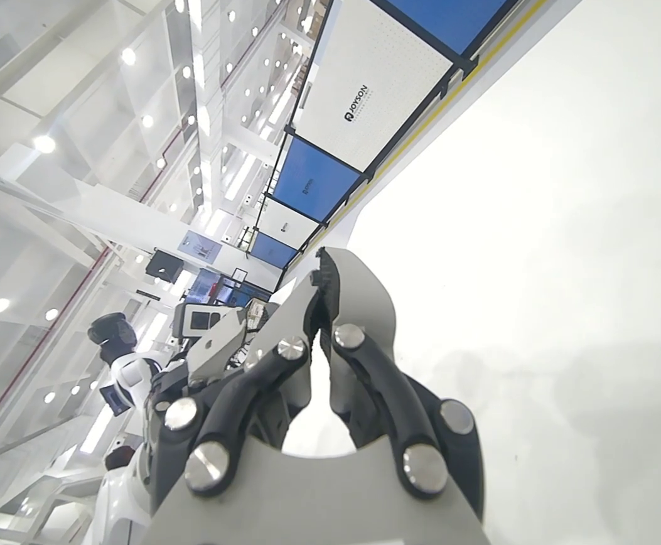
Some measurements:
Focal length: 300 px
> Is the camera closer to point <312, 306> than to point <393, 410>? Write 1 for yes and 0 for no.
0
> Is the camera closer to point <375, 430> than to point <365, 167>? Write 1 for yes and 0 for no.
1
> Is the camera closer to point <631, 507> than to point <47, 191>? Write 1 for yes and 0 for no.
1
> Find the distance between point <221, 16> and the camera. I need it in cm. Tell me briefly.
About 489.8 centimetres from the camera.
